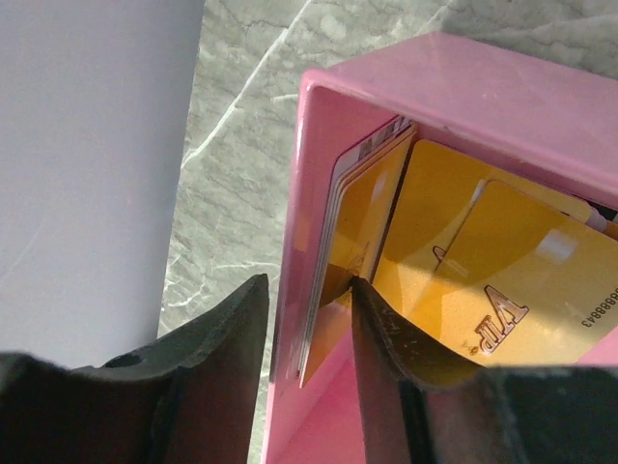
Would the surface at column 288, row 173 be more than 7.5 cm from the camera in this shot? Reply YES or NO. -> YES
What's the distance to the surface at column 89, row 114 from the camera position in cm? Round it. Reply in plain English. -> Maybe 19 cm.
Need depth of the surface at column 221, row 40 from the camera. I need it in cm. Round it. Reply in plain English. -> Roughly 17 cm from the viewpoint.
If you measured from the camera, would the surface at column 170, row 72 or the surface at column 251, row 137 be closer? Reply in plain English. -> The surface at column 251, row 137 is closer.
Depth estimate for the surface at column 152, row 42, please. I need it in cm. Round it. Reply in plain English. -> 20 cm from the camera.
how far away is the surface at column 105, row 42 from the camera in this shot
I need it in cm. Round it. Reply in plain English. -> Estimated at 18 cm.
